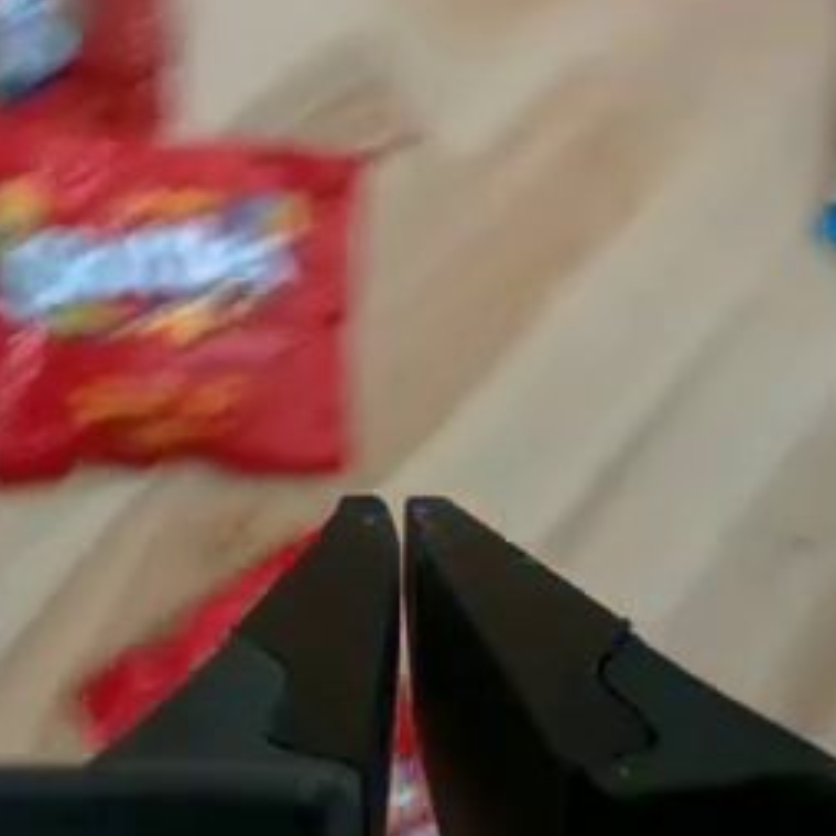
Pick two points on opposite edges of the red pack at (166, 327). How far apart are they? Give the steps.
Actual span ≈ 6.2 cm
Endpoints: (166, 150), (166, 457)
Apparent span = 457 − 150 = 307 px
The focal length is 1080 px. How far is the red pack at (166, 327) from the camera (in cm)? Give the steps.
Distance from the camera = focal length × actual span / apparent span = 1080 × 6.2 / 307 = 21.8 cm
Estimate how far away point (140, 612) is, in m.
0.226
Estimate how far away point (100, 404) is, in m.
0.211
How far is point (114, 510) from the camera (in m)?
0.222
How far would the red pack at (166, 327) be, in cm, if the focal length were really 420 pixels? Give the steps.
Distance from the camera = focal length × actual span / apparent span = 420 × 6.2 / 307 = 8.5 cm
